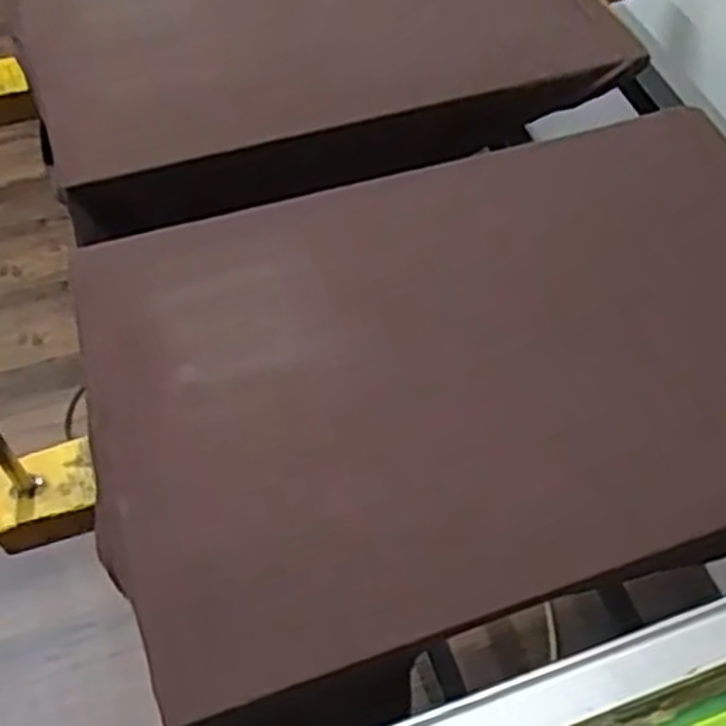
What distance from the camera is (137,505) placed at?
619 millimetres

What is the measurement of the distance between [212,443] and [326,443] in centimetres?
8.5

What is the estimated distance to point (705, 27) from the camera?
1061 mm

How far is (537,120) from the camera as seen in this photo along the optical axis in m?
0.937

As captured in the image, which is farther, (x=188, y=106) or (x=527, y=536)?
(x=188, y=106)

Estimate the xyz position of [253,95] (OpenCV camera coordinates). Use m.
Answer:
(-0.130, -0.320, 1.043)

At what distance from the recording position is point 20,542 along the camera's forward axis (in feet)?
2.099

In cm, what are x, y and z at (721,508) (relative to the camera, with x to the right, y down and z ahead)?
(26.5, 10.7, 63.2)

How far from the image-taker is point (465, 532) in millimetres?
652

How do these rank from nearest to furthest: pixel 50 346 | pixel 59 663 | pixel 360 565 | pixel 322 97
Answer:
pixel 360 565, pixel 322 97, pixel 59 663, pixel 50 346

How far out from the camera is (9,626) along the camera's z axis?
4.660 feet

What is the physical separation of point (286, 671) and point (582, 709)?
7.71 inches

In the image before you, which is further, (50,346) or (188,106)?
(50,346)

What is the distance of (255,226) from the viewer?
76.4cm

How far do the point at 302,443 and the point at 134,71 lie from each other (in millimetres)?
584

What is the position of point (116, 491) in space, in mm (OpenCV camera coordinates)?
(-172, 89, 620)

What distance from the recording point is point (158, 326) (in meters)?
0.687

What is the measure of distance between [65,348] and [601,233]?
1.294 meters

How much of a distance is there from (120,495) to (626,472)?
14.70 inches

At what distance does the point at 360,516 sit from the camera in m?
0.647

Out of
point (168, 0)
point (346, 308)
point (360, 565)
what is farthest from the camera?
point (168, 0)

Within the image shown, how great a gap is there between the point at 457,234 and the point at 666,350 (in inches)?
8.10
